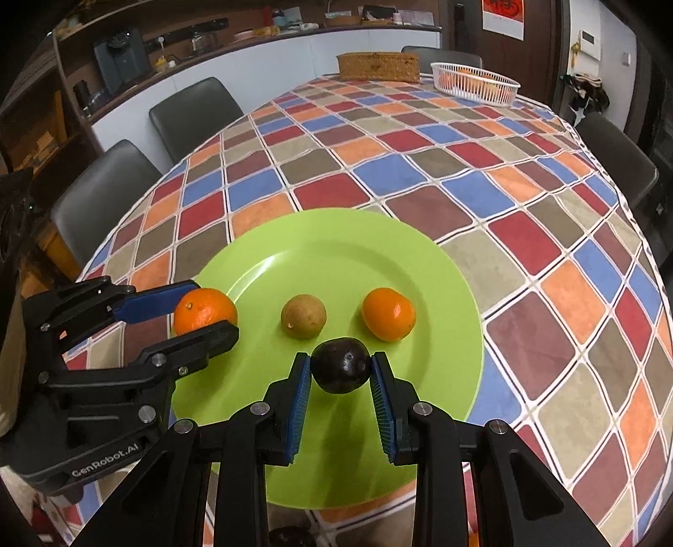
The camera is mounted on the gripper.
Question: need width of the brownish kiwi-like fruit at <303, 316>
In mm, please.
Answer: It measures about 30 mm.

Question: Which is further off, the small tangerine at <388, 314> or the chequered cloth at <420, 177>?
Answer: That's the chequered cloth.

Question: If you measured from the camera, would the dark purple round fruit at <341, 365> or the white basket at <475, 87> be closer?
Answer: Going with the dark purple round fruit.

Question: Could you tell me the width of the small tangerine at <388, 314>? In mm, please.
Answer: About 35 mm across.

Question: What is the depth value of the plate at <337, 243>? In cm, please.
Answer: About 21 cm from the camera.

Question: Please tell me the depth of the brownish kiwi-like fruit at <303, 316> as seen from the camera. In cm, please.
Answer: It's roughly 16 cm from the lens.

